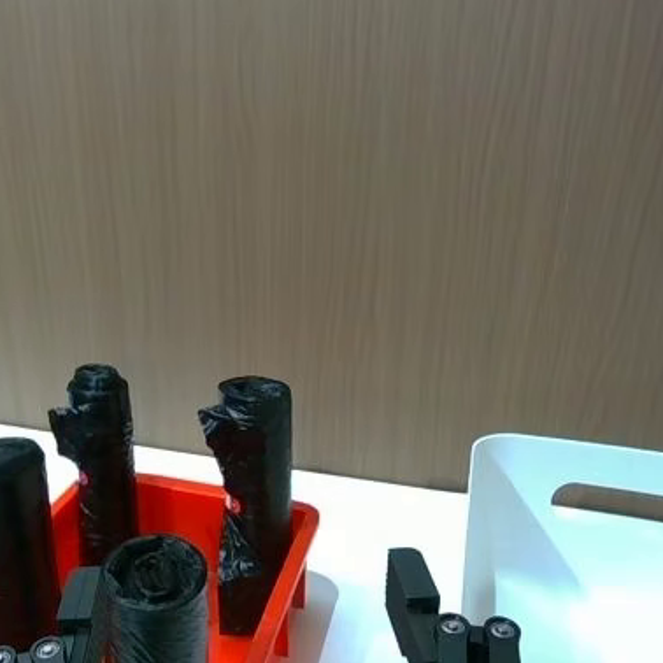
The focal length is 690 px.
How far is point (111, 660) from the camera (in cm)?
26.4
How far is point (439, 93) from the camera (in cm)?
50.2
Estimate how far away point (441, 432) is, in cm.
59.6
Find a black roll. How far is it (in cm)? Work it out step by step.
Pixel: (246, 430)
Endpoints: (244, 377), (244, 634)
Span in pixels = 634 - 377 = 257 px
Real span: about 16.3 cm
Depth = focal length * real span / span in pixels = 690 * 16.3 / 257 = 43.8 cm
